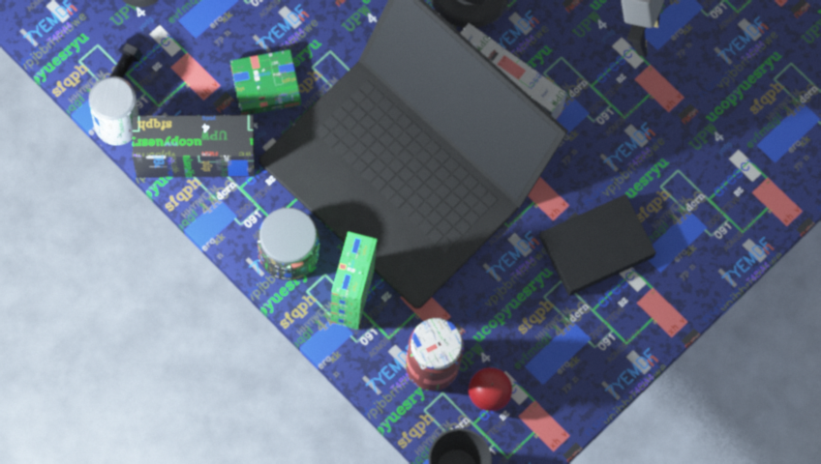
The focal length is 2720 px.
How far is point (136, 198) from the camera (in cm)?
493.5
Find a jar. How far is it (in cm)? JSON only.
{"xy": [288, 244], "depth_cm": 385.0}
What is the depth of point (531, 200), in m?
3.98
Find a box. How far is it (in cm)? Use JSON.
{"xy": [597, 245], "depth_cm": 393.9}
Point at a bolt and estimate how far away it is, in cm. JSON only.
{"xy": [126, 60], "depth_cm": 399.2}
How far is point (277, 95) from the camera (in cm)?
398.3
